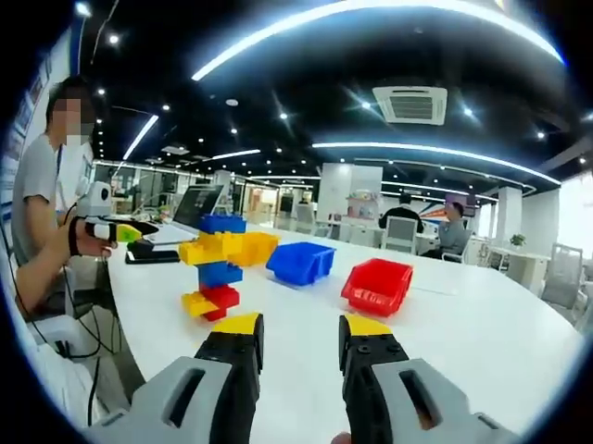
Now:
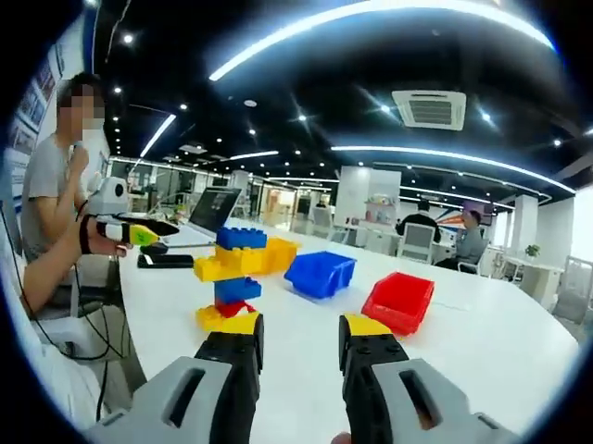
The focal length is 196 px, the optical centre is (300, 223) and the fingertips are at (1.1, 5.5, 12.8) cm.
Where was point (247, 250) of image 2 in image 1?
[228, 234]
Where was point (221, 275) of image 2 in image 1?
[204, 258]
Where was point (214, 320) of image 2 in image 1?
[199, 303]
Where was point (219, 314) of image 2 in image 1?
[203, 298]
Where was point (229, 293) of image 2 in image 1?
[212, 278]
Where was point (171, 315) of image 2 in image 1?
[160, 305]
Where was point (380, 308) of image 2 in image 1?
[358, 291]
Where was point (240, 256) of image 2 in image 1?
[221, 240]
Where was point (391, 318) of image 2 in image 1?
[369, 300]
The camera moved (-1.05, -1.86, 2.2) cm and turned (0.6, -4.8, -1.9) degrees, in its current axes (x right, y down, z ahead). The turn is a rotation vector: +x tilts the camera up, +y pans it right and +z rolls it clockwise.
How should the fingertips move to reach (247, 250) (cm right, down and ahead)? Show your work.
Same point in image 1: (228, 234)
Lens distortion: too large to triangulate
Depth ~ 22.5 cm
Right of the camera ~ -6.4 cm
Down from the camera ~ 3.3 cm
From the fingertips = (right, down, depth) - fingertips = (-6.4, 3.3, 22.5) - (1.1, 5.5, 12.8) = (-7.5, -2.2, 9.7) cm
Between the fingers? no
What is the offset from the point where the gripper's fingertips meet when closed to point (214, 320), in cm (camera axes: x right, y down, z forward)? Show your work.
Same point in image 1: (199, 303)
Lens distortion: too large to triangulate
Depth ~ 22.2 cm
Right of the camera ~ -11.7 cm
Down from the camera ~ 13.2 cm
From the fingertips = (right, down, depth) - fingertips = (-11.7, 13.2, 22.2) - (1.1, 5.5, 12.8) = (-12.8, 7.7, 9.4) cm
Between the fingers? no
